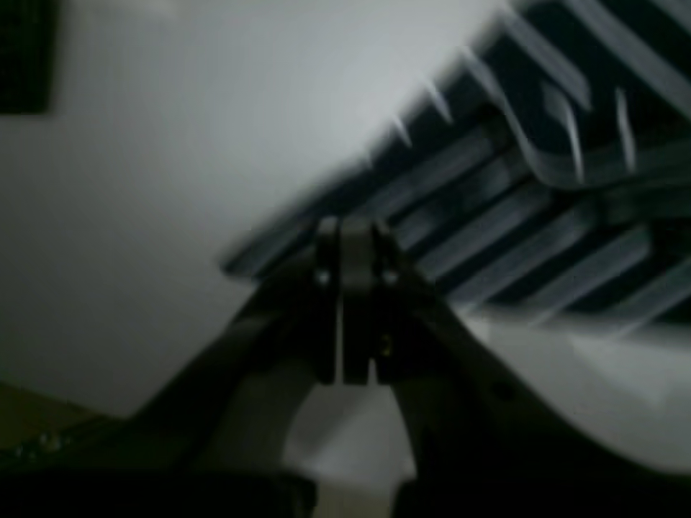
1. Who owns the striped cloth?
Can't tell from the photo.
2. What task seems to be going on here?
Handling a striped cloth, perhaps to fold it.
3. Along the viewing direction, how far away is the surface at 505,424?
0.053 m
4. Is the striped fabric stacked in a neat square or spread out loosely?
It is spread out loosely, with some creases and overlapping parts.
